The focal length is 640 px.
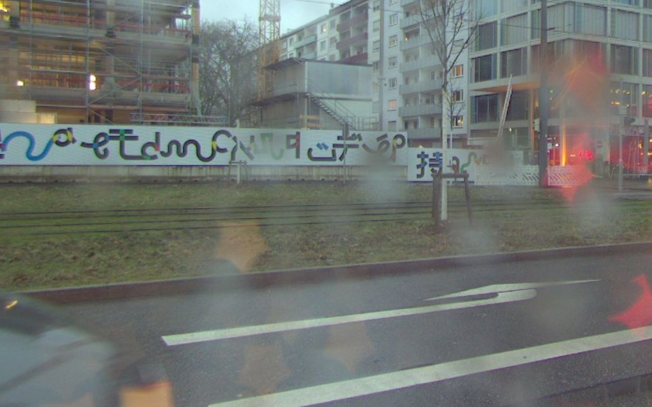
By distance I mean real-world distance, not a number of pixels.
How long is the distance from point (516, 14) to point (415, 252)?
2178 inches

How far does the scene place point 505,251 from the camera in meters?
8.38

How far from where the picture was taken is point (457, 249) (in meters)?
8.33

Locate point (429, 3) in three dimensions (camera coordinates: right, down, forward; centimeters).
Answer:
(190, -351, 1143)

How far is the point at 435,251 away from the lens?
26.2ft

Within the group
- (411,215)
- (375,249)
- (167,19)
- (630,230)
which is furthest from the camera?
(167,19)

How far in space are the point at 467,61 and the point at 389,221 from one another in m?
63.0

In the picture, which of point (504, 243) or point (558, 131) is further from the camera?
point (558, 131)

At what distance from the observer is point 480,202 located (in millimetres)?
18099

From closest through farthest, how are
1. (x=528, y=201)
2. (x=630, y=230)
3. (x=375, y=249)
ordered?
(x=375, y=249) < (x=630, y=230) < (x=528, y=201)

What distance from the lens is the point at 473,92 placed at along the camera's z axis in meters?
71.4

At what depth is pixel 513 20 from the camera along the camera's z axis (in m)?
58.2

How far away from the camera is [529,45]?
56.7 meters

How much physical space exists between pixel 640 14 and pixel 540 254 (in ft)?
187

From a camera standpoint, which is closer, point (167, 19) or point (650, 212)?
point (650, 212)

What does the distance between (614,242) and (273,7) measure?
60760 millimetres

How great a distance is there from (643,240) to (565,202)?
8488 mm

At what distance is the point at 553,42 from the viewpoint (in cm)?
5366

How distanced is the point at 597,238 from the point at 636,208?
7175 millimetres

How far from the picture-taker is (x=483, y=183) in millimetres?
27548

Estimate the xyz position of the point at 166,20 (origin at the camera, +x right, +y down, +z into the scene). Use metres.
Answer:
(-12.60, -14.05, 52.00)

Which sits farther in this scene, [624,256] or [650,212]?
[650,212]

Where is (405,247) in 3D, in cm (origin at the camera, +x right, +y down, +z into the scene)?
(108, 56, 859)
